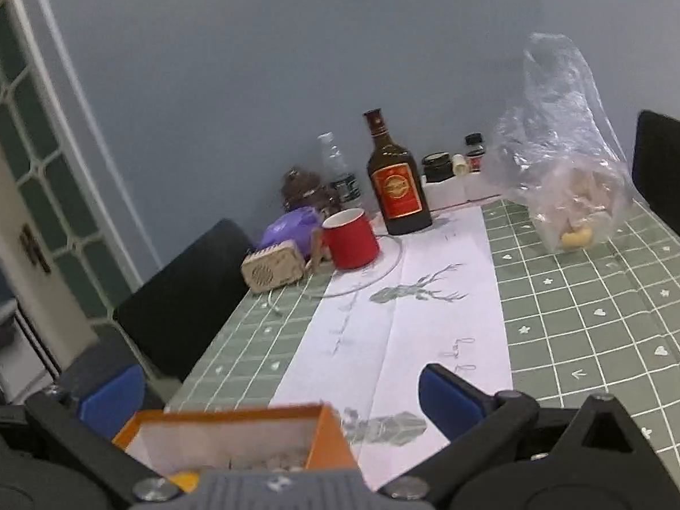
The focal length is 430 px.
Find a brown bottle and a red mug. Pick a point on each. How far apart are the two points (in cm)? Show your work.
Brown bottle: at (391, 164), depth ≈ 76.2 cm
Red mug: at (350, 239), depth ≈ 73.5 cm
Offset in the image plane ≈ 16.5 cm
Depth offset = 76.2 - 73.5 = 2.7 cm
Distance = √(offset in the image plane² + depth offset²) = √(16.5² + 2.7²) = 16.7 cm
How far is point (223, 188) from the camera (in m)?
1.095
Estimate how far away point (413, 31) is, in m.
0.776
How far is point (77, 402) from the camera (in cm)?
9.2
